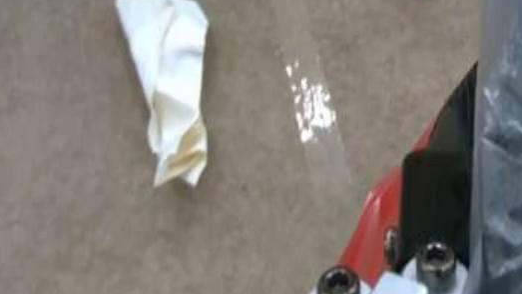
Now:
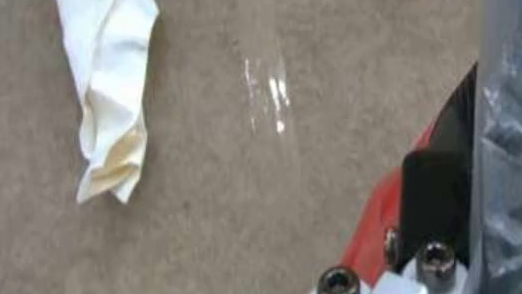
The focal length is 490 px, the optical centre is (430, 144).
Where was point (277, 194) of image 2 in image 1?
[324, 175]
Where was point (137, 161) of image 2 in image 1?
[203, 149]
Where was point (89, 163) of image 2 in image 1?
[158, 155]
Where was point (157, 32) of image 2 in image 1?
[208, 40]
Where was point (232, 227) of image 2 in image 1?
[285, 205]
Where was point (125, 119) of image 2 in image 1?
[187, 116]
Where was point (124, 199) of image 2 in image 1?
[193, 182]
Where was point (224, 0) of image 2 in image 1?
[263, 11]
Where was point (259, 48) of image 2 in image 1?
[298, 51]
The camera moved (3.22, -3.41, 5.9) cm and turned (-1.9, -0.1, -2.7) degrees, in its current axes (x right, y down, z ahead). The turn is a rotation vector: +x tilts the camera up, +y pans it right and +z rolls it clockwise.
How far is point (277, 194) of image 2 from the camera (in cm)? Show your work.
Same point in image 1: (324, 175)
Lens distortion: small, but non-square pixels can throw off triangulation
Depth by eye: about 47.0 cm
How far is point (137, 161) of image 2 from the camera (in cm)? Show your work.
Same point in image 1: (203, 149)
Lens distortion: small
Without the rotation = (203, 149) rotated by (1.9, 0.1, 2.7) degrees = (204, 122)
Disparity in x = 204 - 137 = 67 px
Pixels from centre = 204 - 430 = -226 px
Depth = (focal length * move right - pixels from centre * move ahead) / disparity = (490 * 3.22 - (-226) * 5.9) / 67 = (1577.8 - (-1333.4)) / 67 = 2911.2 / 67 = 43.5 cm
